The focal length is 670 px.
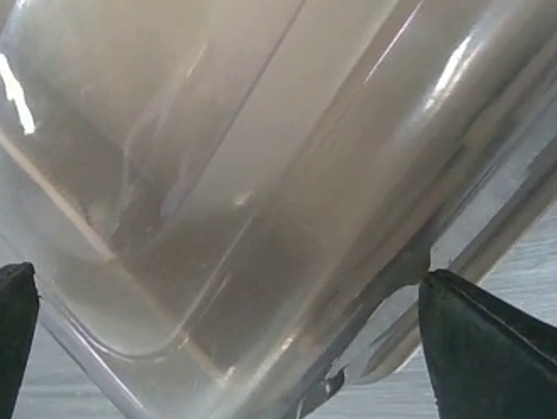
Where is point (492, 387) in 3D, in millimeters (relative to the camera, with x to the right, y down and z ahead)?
(34, 28, 109)

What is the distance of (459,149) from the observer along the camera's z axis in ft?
0.393

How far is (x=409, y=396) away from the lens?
0.352m

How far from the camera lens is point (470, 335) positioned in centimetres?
11.8

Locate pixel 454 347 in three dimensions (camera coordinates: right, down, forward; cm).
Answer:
(3.3, 2.6, 12.6)

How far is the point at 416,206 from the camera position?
12.2 centimetres

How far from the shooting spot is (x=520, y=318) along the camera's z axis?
11.0 cm

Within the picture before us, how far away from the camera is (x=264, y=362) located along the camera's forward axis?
0.130 meters

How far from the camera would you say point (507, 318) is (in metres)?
0.110

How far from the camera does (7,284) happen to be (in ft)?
0.418

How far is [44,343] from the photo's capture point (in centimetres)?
48.5

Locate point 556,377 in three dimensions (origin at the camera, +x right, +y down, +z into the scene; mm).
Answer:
(35, 21, 87)

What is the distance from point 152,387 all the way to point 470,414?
2.55 inches
